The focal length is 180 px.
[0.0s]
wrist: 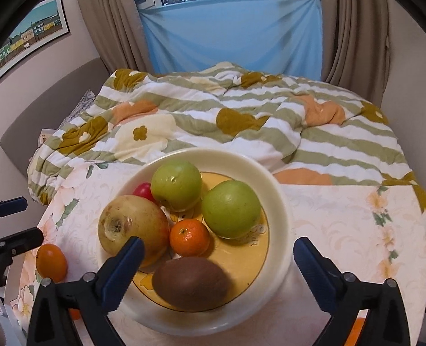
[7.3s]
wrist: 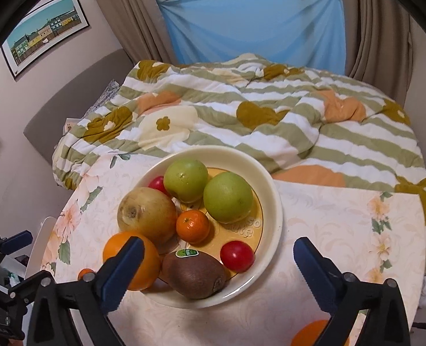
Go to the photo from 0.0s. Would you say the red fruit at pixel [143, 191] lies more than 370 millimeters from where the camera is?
no

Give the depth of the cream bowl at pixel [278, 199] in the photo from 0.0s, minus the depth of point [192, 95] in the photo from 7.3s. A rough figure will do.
-634 millimeters

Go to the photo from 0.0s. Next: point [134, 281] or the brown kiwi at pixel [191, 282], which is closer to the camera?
the brown kiwi at pixel [191, 282]

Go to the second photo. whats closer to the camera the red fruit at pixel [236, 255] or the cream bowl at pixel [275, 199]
the red fruit

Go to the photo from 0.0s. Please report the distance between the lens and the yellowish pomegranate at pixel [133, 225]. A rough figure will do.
129 millimeters

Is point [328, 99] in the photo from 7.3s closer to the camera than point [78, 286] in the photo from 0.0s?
no

